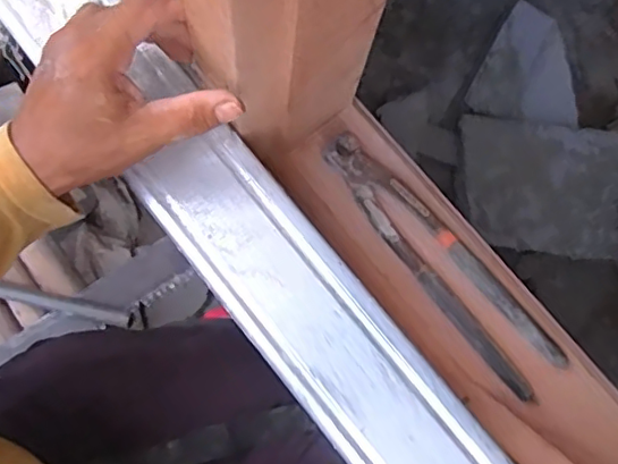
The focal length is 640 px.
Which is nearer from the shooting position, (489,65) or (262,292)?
(262,292)

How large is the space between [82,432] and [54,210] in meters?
0.22

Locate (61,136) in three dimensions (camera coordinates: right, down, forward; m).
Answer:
(-0.126, -0.049, 0.322)

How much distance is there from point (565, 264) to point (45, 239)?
0.79 meters

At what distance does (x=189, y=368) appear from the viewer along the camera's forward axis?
1.764 ft

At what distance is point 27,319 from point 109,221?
0.34 meters

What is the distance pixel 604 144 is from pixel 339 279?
2.613 ft

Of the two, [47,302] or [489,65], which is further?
[489,65]

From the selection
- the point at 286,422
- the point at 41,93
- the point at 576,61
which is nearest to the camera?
the point at 41,93

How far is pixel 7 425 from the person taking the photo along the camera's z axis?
49.7 centimetres

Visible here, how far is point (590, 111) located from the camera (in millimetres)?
1197

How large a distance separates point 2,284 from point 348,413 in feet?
1.92

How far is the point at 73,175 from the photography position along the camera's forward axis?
33.4 centimetres

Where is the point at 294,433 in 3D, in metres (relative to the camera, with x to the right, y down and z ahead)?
(-0.013, 0.172, 0.553)

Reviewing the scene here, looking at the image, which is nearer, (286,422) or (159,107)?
(159,107)

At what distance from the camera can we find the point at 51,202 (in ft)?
1.13

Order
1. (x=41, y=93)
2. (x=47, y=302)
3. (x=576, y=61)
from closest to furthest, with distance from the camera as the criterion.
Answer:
(x=41, y=93), (x=47, y=302), (x=576, y=61)

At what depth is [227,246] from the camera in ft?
1.25

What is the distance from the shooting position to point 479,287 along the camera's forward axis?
461mm

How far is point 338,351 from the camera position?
0.38 m

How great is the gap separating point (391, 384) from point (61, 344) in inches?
13.08

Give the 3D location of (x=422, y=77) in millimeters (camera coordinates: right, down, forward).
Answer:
(200, -273, 1152)

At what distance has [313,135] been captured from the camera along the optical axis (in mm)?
486
